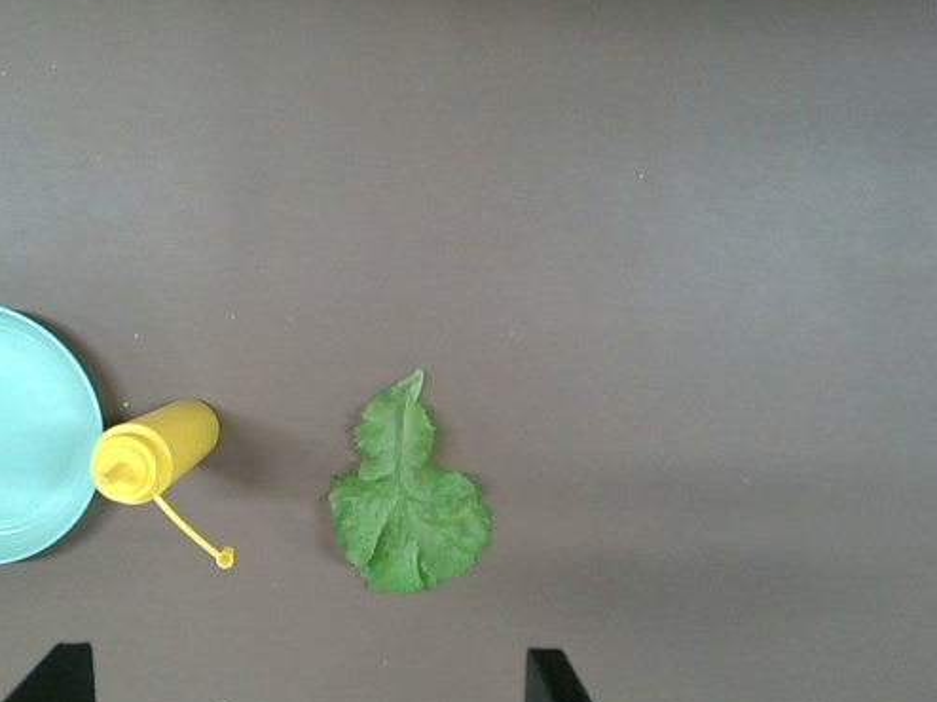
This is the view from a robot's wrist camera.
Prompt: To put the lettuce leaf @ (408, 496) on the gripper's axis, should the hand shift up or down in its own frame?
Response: Down.

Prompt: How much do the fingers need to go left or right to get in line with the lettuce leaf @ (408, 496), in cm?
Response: Right by 4.7 cm.

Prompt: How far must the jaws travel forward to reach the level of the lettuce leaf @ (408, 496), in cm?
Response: Roughly 38.4 cm.

